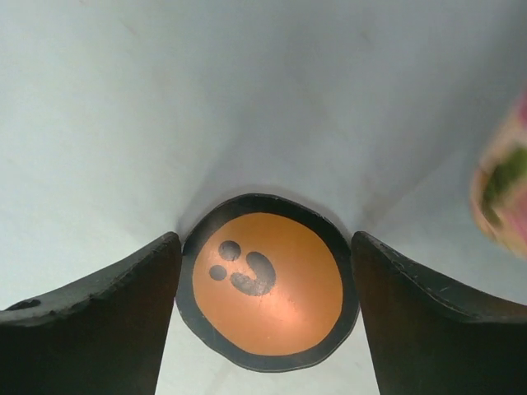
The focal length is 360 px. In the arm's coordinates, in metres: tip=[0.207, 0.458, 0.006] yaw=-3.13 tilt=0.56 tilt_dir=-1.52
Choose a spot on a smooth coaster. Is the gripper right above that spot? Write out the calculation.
Smooth coaster: pixel (267, 299)
Going straight down, the gripper lands at: (264, 240)
Error right in the picture ≈ 0.001 m
Error up in the picture ≈ -0.027 m
Picture right, in the arm's axes = (cos(yaw), sin(yaw)) = (cos(-3.13), sin(-3.13)) = (-1.000, -0.012)
Picture up, in the arm's axes = (-sin(yaw), cos(yaw)) = (0.012, -1.000)
Move = error right × picture right + error up × picture up = 0.001 × (-1.000, -0.012) + (-0.027) × (0.012, -1.000) = (-0.001, 0.027) m
New position = tip + move = (0.207, 0.458) + (-0.001, 0.027) = (0.206, 0.485) m
Distance to move = √((-0.001)² + 0.027²) = 0.027 m
Lined up (within 0.02 m)? 0.027 ≥ 0.02, so no
